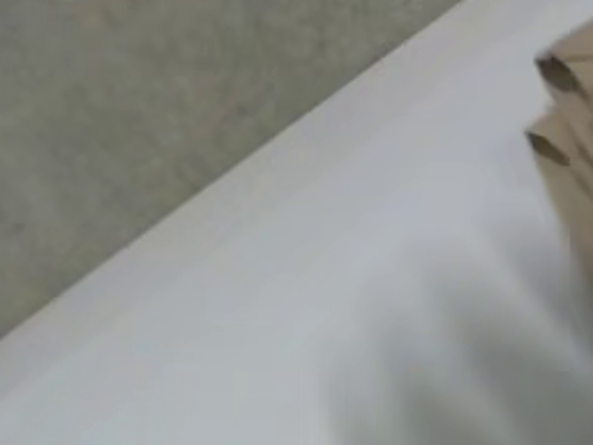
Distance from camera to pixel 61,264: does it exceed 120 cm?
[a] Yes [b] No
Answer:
[b] No
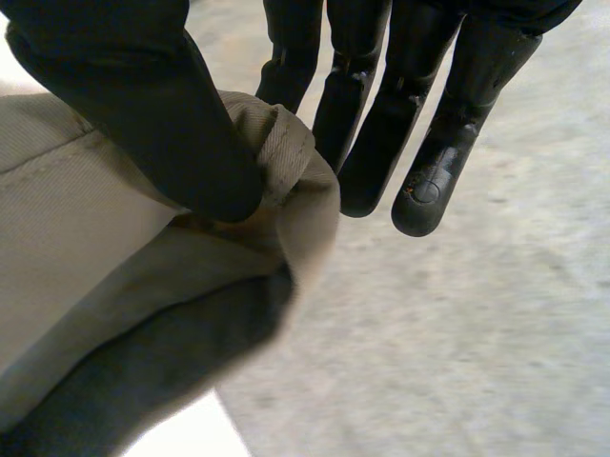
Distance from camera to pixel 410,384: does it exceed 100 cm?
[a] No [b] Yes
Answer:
[a] No
